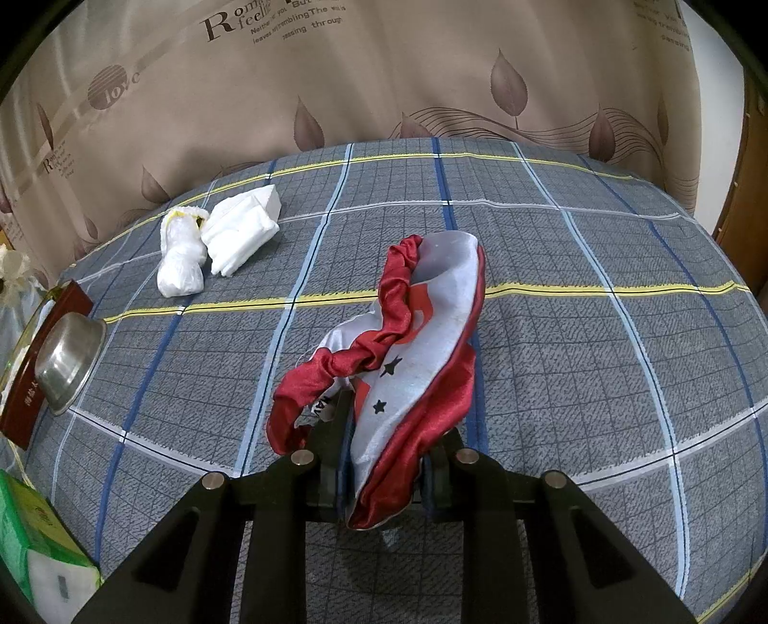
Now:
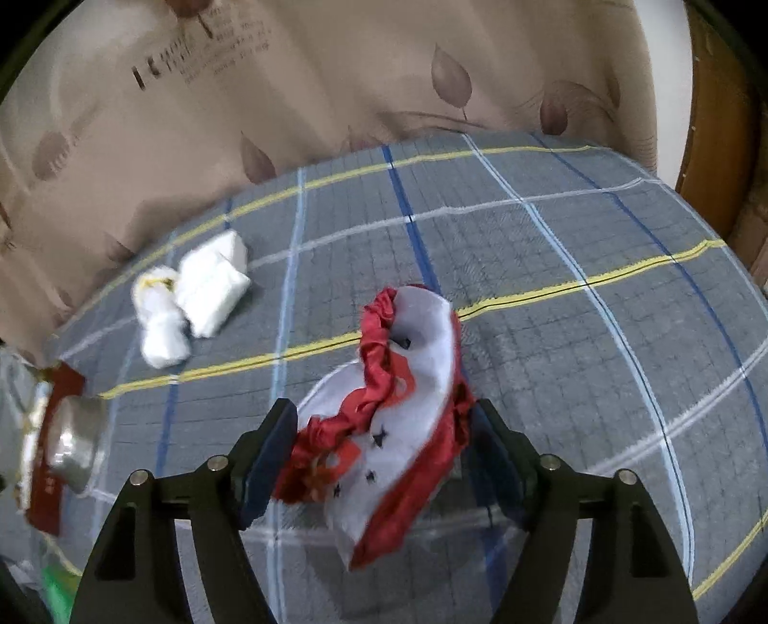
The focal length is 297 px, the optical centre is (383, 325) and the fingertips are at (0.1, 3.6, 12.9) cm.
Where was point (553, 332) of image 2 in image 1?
[574, 327]
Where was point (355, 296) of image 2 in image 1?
[380, 259]
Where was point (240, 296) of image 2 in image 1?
[266, 241]
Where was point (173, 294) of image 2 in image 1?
[199, 230]
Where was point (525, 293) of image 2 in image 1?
[551, 286]
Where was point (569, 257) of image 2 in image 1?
[597, 265]
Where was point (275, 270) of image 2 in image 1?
[305, 227]
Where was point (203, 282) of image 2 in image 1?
[232, 222]
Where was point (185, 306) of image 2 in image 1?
[208, 243]
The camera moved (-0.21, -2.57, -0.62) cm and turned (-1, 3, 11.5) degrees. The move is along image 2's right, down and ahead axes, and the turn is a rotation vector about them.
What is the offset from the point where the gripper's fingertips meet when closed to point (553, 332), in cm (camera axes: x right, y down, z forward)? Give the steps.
Match in image 1: (574, 327)
Lens distortion: too large to triangulate
Depth by eye ≈ 15.0 cm
Right of the camera ≈ 9.8 cm
Down from the camera ≈ 0.4 cm
From the fingertips = (right, down, depth) − fingertips = (9.8, 0.4, 15.0) − (0.1, 3.6, 12.9) = (9.7, -3.2, 2.1) cm
Would the fingertips close on that exact spot? no
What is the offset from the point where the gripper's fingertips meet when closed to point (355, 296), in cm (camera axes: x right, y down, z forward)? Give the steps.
Match in image 1: (380, 259)
Lens distortion: small
Without the rotation = (380, 259) rotated by (1, -3, -11.5) degrees = (351, 257)
Shift in y = 257 − 296 = -39 px
Pixels from centre = 257 − 325 = -68 px
Depth = (focal length × move down − pixels from centre × move ahead) ÷ shift = (297 × (-2.57) − (-68) × (-0.62)) ÷ (-39) = (-763.29 − 42.16) ÷ (-39) = -805.45 ÷ (-39) = 20.7 cm
Right of the camera = (x − centre x) × depth ÷ focal length = (355 − 383) × 20.7 ÷ 297 = -2.0 cm
Down from the camera = (y − centre y) × depth ÷ focal length = (296 − 325) × 20.7 ÷ 297 = -2.0 cm
From the fingertips = (right, down, depth) − fingertips = (-2.0, -2.0, 20.7) − (0.1, 3.6, 12.9) = (-2.1, -5.6, 7.8) cm
Would the fingertips close on that exact spot? no
